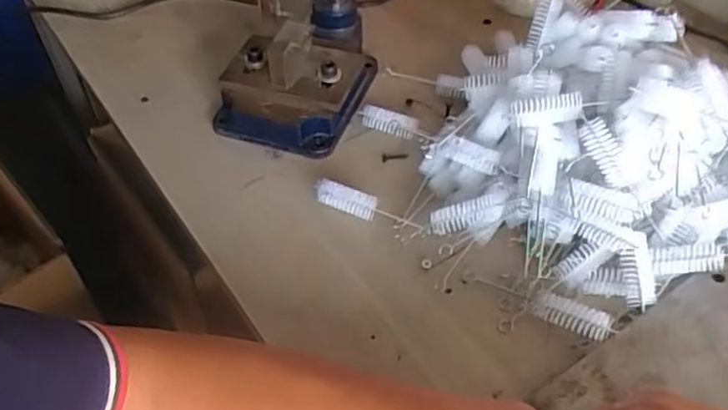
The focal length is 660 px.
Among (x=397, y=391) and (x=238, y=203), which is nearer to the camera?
(x=397, y=391)

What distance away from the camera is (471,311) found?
19.03 inches

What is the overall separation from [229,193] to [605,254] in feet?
1.000

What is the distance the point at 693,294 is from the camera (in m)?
0.478

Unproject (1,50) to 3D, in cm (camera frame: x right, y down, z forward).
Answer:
(-86.0, -36.6, 157.3)

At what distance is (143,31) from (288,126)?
29.1 centimetres

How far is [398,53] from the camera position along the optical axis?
748mm

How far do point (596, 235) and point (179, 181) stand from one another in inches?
13.30

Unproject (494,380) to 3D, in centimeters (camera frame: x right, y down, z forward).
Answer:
(8.7, 11.7, 44.3)

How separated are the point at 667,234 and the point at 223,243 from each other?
0.336 meters

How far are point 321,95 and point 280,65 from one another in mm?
45

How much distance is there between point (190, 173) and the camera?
573 mm

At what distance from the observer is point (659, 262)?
0.474 meters

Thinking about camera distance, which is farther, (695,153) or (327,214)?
(327,214)

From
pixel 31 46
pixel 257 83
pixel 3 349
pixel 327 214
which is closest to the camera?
pixel 3 349

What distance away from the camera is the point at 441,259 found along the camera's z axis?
1.683ft

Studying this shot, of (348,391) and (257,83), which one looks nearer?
(348,391)

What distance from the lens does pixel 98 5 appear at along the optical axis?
0.790 m

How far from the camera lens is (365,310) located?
481mm

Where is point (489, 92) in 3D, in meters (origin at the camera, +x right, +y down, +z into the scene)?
(0.106, -0.094, 0.555)

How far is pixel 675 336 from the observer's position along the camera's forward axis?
458 millimetres

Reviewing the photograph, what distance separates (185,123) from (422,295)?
29.4 cm

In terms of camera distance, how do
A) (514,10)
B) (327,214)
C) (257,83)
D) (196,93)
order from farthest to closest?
(514,10) > (196,93) > (257,83) > (327,214)
